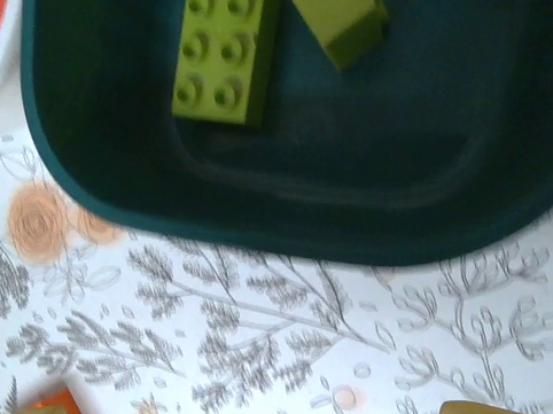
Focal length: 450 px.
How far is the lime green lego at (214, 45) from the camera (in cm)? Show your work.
Actual span ~ 3.4 cm
Opposite edges: (180, 41), (271, 54)
Apparent span = sqrt((271 - 180)**2 + (54 - 41)**2) = 92 px
Distance = focal length * actual span / apparent span = 450 * 3.4 / 92 = 16.6 cm
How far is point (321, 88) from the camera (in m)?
0.17
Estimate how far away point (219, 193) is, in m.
0.18
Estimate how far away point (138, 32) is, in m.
0.18
